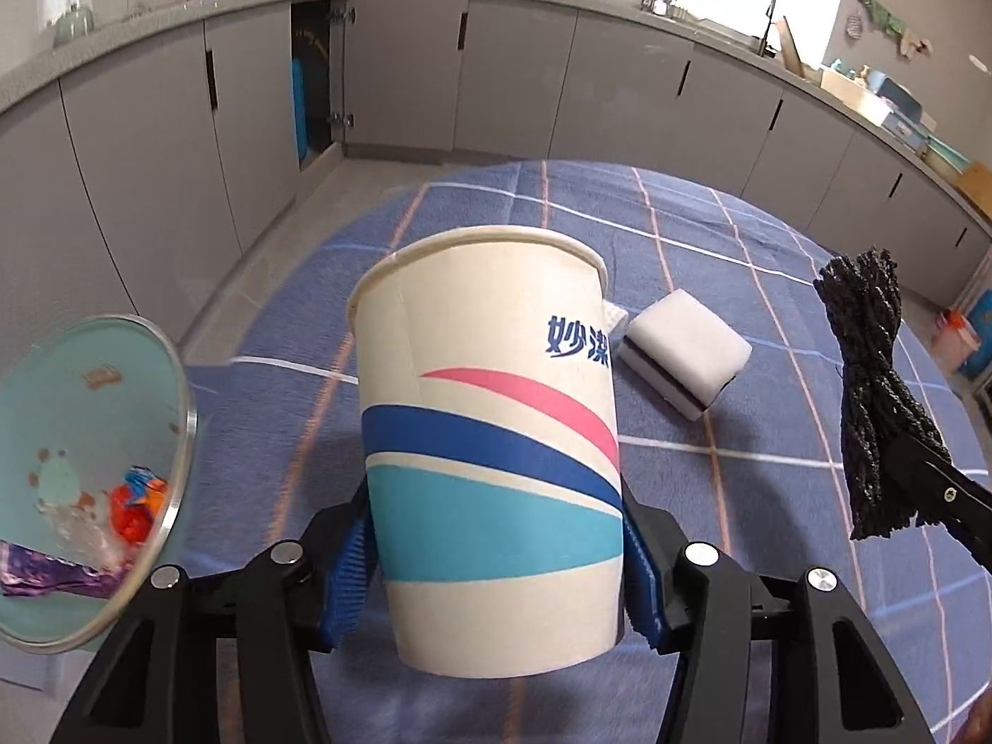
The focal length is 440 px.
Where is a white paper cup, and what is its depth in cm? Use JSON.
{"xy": [492, 456], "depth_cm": 7.6}
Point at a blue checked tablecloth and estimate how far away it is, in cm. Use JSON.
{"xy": [739, 506], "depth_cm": 17.3}
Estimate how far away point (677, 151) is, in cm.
148.3
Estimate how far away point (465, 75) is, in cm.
136.4
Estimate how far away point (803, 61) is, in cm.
136.1
